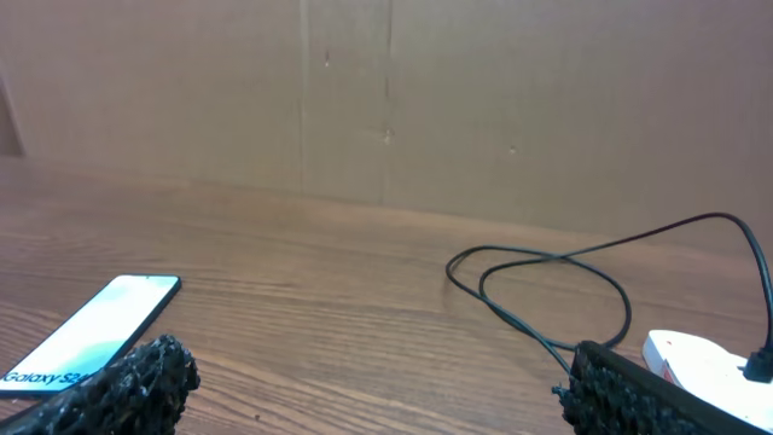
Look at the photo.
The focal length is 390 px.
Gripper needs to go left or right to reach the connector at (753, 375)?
Right.
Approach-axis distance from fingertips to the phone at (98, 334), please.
About 20.4 cm.
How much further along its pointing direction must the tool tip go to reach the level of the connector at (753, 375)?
About 13.1 cm.
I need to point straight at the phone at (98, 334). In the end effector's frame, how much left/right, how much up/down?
Left: 26.2 cm, down: 17.5 cm.
